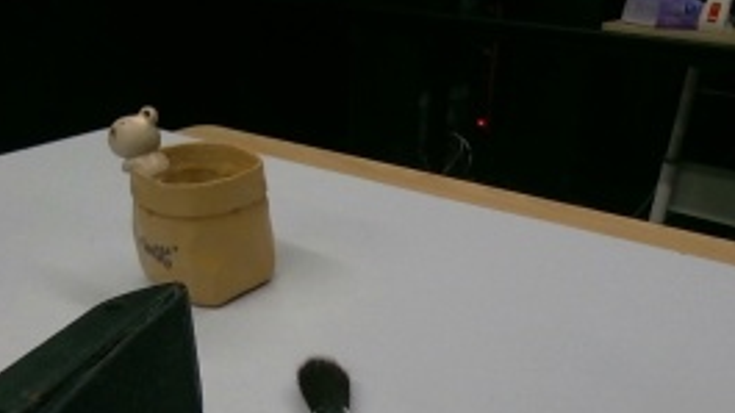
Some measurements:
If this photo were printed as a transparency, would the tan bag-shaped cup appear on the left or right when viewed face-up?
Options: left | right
left
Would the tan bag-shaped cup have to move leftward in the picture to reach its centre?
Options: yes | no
no
